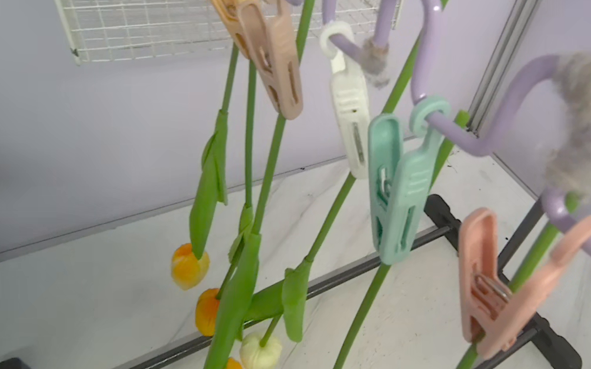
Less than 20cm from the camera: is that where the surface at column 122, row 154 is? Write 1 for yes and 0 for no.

0

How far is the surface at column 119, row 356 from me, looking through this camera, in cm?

47.6cm

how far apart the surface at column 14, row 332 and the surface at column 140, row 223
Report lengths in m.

0.173m

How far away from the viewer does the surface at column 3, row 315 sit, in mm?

504mm

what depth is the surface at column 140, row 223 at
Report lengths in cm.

59.9cm

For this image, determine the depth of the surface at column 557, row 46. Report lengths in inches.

25.4in

